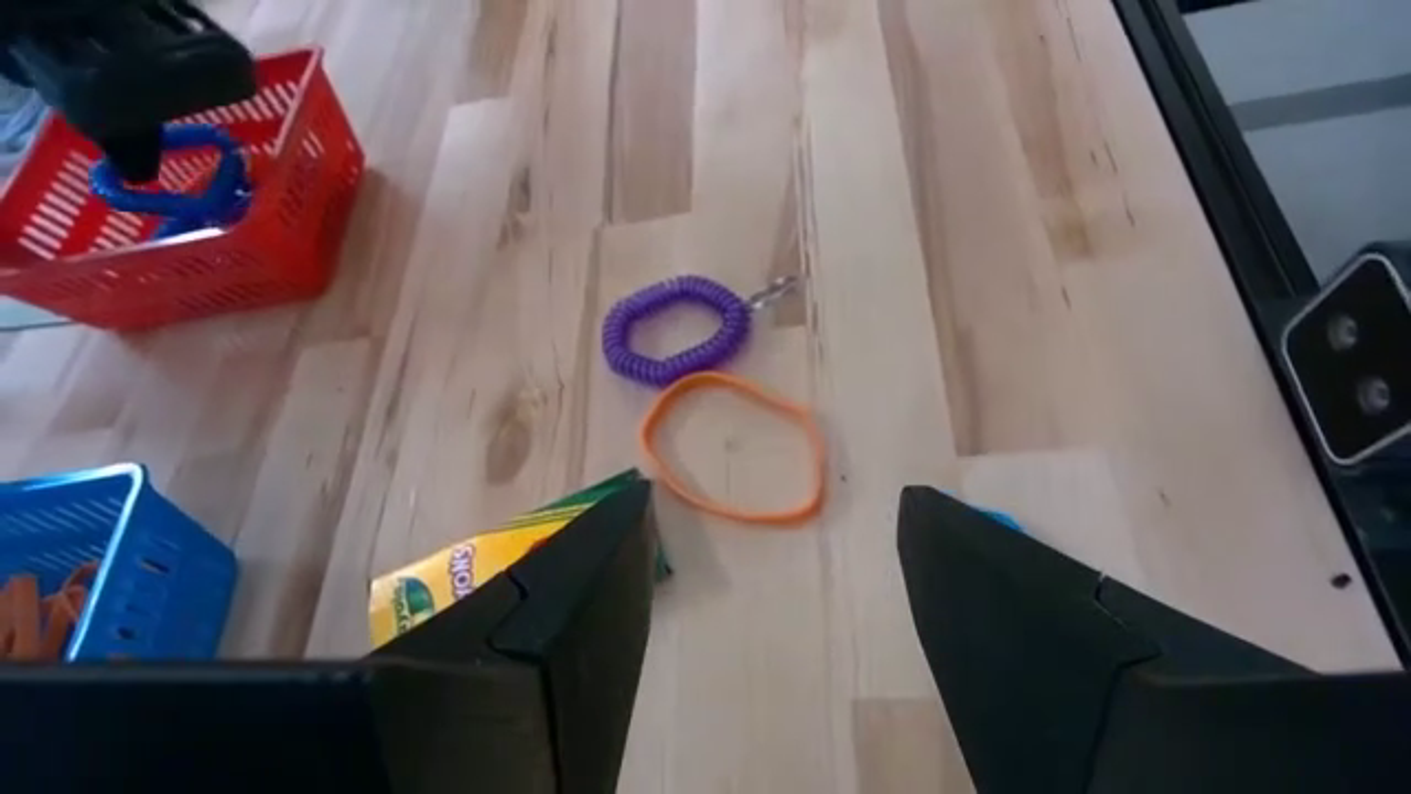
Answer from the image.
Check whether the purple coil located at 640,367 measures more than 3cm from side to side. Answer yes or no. Yes
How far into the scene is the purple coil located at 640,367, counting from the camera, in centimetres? 26.0cm
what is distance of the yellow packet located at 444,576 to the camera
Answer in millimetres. 230mm
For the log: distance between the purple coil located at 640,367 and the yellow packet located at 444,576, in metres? 0.097m
